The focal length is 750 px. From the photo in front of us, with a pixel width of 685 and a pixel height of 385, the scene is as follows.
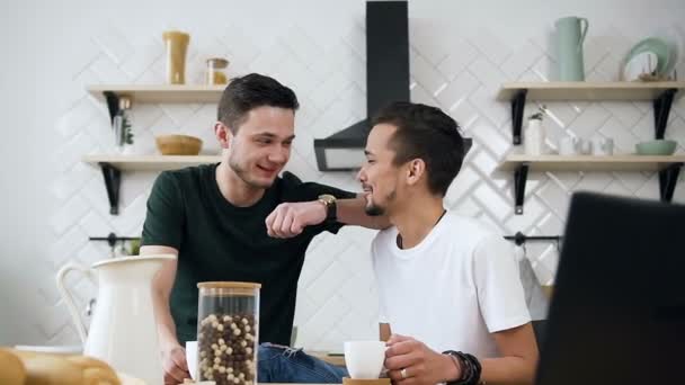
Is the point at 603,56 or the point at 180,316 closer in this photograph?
the point at 180,316

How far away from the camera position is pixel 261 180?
2096mm

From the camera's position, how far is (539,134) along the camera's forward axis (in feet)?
10.5

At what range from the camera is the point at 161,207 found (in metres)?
2.00

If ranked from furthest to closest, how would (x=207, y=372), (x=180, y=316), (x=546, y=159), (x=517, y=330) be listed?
(x=546, y=159)
(x=180, y=316)
(x=517, y=330)
(x=207, y=372)

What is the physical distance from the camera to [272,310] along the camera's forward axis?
2037mm

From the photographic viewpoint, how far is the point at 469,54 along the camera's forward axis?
135 inches

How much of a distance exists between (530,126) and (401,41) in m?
0.67

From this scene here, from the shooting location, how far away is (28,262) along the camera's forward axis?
3352 mm

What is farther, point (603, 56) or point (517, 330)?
point (603, 56)

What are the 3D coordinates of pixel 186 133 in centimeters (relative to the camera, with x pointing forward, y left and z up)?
(340, 71, 27)

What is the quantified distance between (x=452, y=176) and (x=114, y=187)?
1.87 m

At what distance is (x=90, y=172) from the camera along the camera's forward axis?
133 inches

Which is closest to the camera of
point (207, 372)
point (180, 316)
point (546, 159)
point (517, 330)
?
point (207, 372)

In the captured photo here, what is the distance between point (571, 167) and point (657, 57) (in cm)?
60

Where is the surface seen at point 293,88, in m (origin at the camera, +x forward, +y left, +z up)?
(3.42, 0.22, 0.47)

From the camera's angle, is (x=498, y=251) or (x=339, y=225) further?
(x=339, y=225)

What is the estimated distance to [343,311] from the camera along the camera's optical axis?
327 centimetres

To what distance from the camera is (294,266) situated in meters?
2.13

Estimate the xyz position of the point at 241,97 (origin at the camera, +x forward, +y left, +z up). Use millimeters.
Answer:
(2174, 292, 276)

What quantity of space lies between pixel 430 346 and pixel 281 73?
79.3 inches

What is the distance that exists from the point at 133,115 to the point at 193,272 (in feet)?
5.23

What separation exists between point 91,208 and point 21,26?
3.07 ft
